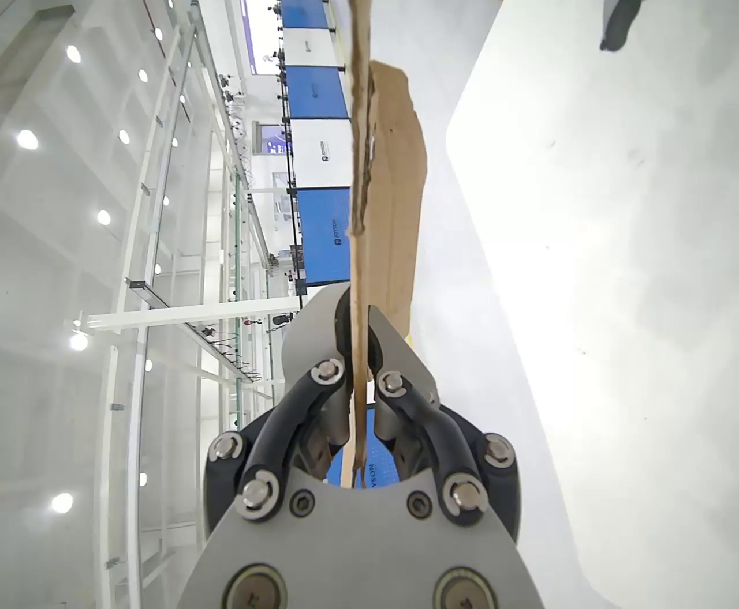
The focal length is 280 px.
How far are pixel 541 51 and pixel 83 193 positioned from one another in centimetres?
511.3

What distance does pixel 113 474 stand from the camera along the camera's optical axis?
9.864ft

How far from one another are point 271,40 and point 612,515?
8239 mm

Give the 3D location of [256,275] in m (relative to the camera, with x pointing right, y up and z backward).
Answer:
(-2.346, 0.825, -6.237)

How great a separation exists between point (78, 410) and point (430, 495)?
14.550ft

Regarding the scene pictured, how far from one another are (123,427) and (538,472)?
434.7 centimetres

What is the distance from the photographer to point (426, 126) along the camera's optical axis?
2133 mm

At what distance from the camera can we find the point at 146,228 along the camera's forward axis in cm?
419.3

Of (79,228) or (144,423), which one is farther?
(144,423)

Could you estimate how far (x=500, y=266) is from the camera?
0.562 meters

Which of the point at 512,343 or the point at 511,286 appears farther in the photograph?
the point at 512,343

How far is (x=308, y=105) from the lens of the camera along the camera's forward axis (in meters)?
4.118

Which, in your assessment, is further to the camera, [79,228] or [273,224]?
[273,224]

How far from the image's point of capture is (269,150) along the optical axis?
6.287 meters

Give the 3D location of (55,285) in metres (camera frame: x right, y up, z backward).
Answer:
(-3.438, 0.296, -2.888)

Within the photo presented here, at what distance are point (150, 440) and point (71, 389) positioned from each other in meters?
1.379

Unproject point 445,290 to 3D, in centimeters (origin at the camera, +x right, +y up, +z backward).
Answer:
(66.9, 16.7, -215.5)

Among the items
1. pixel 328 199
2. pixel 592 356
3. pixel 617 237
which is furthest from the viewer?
pixel 328 199

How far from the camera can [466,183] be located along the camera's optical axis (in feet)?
2.108

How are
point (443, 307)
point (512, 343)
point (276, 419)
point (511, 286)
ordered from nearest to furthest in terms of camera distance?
point (276, 419), point (511, 286), point (512, 343), point (443, 307)

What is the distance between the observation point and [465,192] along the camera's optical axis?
25.64 inches

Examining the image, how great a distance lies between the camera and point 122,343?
11.311 feet

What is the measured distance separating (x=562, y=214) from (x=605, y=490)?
0.420 m
